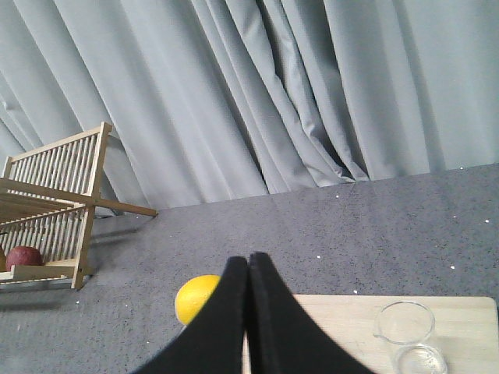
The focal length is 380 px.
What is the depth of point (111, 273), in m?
0.818
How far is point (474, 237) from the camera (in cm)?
49.9
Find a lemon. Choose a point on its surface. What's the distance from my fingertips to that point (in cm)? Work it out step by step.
Where the fingertips would meet: at (254, 282), depth ≈ 11.7 cm
Lemon: at (196, 291), depth ≈ 49.0 cm
Ahead = object depth - fingertip depth = 49.0 - 11.7 = 37.3 cm
Right of the fingertips ≈ -7.2 cm
Down from the fingertips ≈ 11.3 cm
Total distance = √(ahead² + right² + down²) = √(37.3² + (-7.2)² + 11.3²) = 39.6 cm
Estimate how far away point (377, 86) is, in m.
0.662
